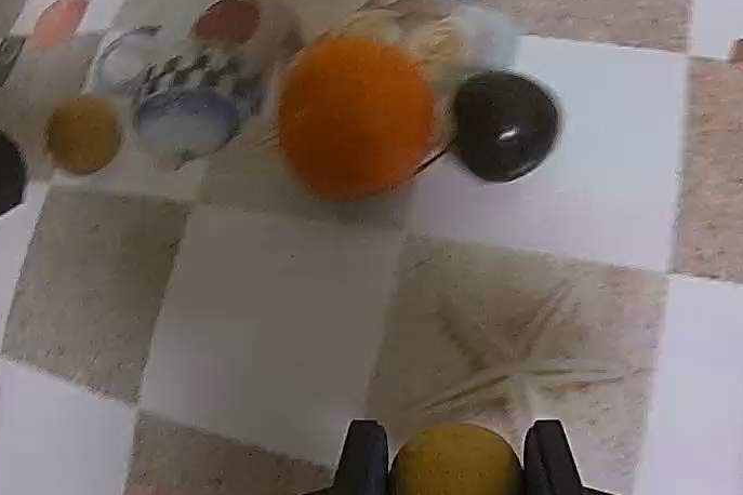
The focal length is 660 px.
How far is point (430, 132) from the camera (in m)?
0.156
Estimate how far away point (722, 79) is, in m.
0.161
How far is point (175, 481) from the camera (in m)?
0.163
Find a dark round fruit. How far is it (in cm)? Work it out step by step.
Pixel: (502, 115)
Opposite edges: (504, 181), (507, 72)
Apparent size = √((507 − 504)² + (181 − 72)²) = 109 px
Actual size ≈ 2.6 cm
Distance from the camera = focal length × actual size ÷ apparent size = 660 × 2.6 ÷ 109 = 15.7 cm
